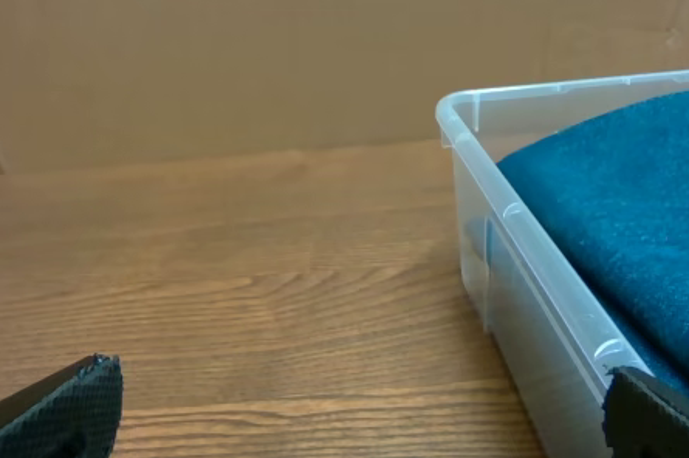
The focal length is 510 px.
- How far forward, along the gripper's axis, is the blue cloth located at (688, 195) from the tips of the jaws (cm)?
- 13.8 cm.
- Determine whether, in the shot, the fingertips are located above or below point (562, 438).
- Above.
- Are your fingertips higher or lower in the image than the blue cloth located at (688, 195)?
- Lower.
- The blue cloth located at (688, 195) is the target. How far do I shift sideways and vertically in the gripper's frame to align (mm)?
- Right: 151 mm, then down: 24 mm.
